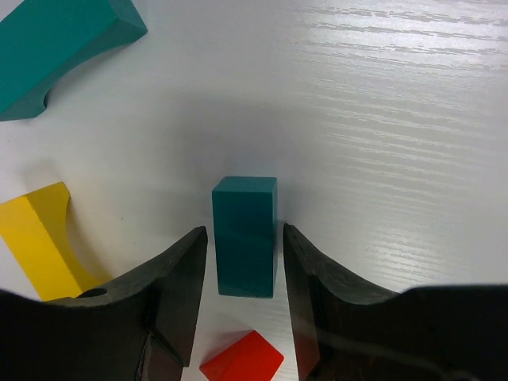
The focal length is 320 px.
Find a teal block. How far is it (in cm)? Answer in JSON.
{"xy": [244, 202], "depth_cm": 12.6}
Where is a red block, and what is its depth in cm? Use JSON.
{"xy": [251, 360], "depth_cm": 16.9}
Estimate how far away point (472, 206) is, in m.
0.14
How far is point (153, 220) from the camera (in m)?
0.16
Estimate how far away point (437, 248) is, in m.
0.15
